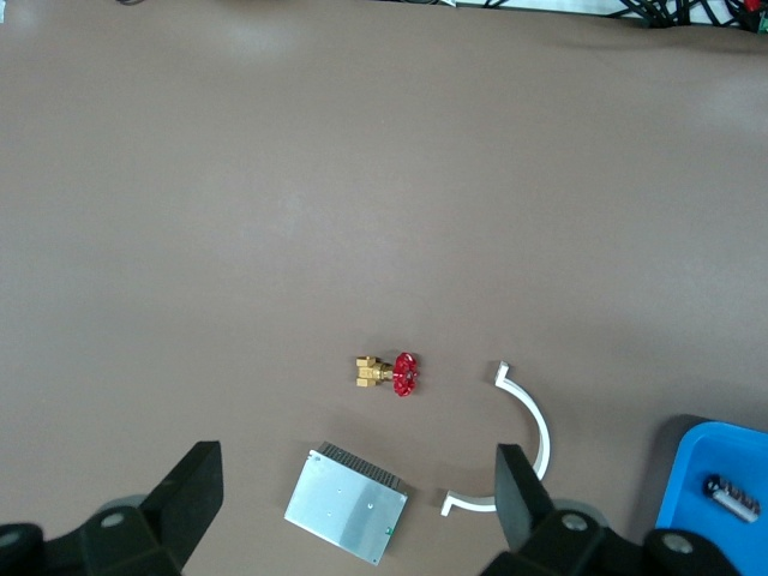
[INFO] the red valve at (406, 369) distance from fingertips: 0.382 m.
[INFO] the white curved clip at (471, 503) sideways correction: Right by 0.109 m.
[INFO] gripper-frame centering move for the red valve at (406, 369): Right by 0.031 m, then down by 0.060 m.
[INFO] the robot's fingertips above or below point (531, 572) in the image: Above.
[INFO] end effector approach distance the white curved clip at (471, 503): 0.372 m.
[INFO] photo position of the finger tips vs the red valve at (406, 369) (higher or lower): Lower.
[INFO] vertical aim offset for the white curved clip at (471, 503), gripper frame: Down by 0.223 m.
